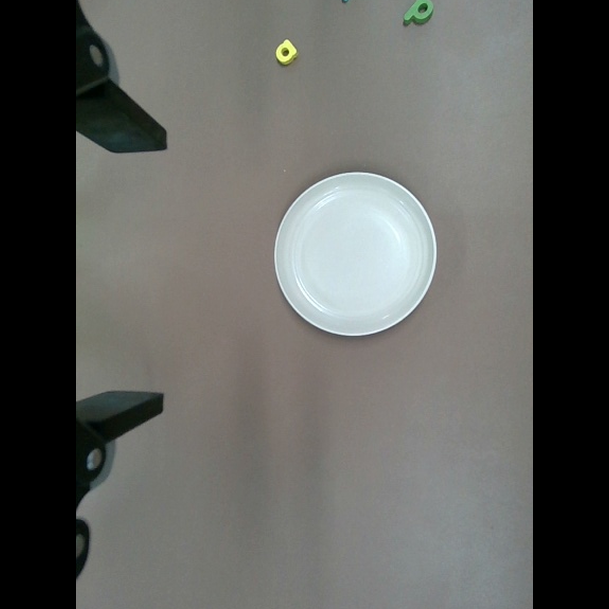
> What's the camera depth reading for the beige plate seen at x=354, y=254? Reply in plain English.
Looks like 517 millimetres.
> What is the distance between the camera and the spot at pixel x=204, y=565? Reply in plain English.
Depth: 586 millimetres.
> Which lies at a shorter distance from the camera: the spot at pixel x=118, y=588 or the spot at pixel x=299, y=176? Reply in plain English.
Should be the spot at pixel x=299, y=176.
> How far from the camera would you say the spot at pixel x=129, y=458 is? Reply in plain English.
Around 613 millimetres.
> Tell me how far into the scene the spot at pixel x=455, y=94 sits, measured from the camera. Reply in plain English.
Around 485 millimetres.
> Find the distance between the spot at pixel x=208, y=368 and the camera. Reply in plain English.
Depth: 577 millimetres.
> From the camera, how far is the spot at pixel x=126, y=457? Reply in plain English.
614 millimetres or so.
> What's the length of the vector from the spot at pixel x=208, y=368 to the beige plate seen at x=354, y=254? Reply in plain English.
About 257 millimetres, straight-line.
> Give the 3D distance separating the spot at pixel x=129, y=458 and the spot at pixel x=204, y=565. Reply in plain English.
Best guess: 189 millimetres.
